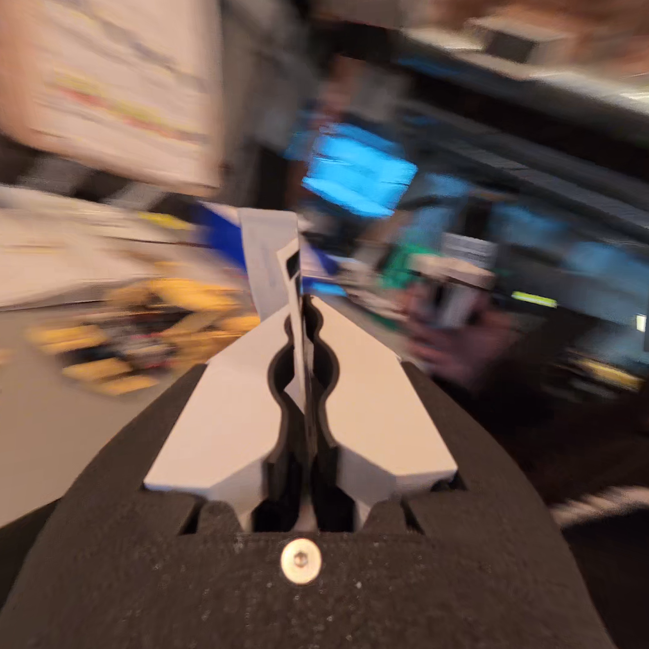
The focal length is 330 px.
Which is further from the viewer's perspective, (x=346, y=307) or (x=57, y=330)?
(x=346, y=307)

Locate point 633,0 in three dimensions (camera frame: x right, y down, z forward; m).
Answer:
(2.279, -2.399, 2.621)

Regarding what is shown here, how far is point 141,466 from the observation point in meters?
0.065

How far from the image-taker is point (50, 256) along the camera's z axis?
0.376 metres

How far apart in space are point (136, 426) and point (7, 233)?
1.549 ft

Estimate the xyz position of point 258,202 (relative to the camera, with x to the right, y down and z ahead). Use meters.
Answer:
(-0.319, -0.583, 1.579)

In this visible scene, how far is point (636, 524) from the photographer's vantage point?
0.208m

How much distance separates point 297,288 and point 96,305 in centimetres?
37.2

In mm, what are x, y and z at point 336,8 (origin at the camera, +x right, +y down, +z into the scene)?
(28, -803, 861)

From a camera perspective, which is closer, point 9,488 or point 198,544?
point 198,544

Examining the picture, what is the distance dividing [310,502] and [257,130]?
5750mm

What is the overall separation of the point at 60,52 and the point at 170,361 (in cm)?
45.9

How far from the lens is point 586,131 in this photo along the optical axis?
14.014 ft

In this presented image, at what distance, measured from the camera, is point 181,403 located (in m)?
0.080

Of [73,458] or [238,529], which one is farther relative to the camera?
[73,458]

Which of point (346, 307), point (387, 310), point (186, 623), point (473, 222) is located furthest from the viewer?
point (387, 310)

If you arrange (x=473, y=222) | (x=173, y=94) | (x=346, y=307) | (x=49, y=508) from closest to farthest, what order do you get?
1. (x=49, y=508)
2. (x=473, y=222)
3. (x=173, y=94)
4. (x=346, y=307)

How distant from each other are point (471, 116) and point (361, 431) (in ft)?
20.132

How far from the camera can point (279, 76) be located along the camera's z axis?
4.826m

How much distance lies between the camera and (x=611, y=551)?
0.205m

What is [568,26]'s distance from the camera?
10.888 feet

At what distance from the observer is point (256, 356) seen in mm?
97

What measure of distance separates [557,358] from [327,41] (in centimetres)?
583.7
